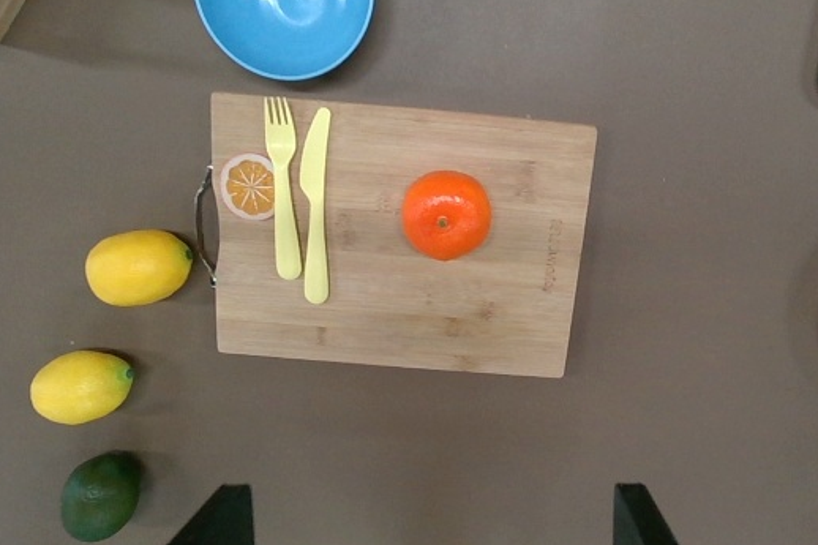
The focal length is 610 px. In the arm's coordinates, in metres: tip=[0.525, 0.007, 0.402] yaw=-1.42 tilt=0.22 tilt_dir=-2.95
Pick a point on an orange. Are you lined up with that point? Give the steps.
Orange: pixel (446, 215)
Spot straight below the gripper: (456, 216)
Error right in the image: about -0.008 m
Error up in the image: about 0.001 m
Image right, in the arm's axes = (cos(yaw), sin(yaw)) = (cos(-1.42), sin(-1.42)) = (0.150, -0.989)
Image up, in the arm's axes = (-sin(yaw), cos(yaw)) = (0.989, 0.150)
Move = error right * image right + error up * image up = -0.008 * (0.150, -0.989) + 0.001 * (0.989, 0.150) = (0.000, 0.008) m
New position = tip + move = (0.525, 0.007) + (0.000, 0.008) = (0.525, 0.015) m
Distance to move = sqrt(0.000^2 + 0.008^2) = 0.008 m
Lined up (within 0.02 m)? 0.008 < 0.02, so yes
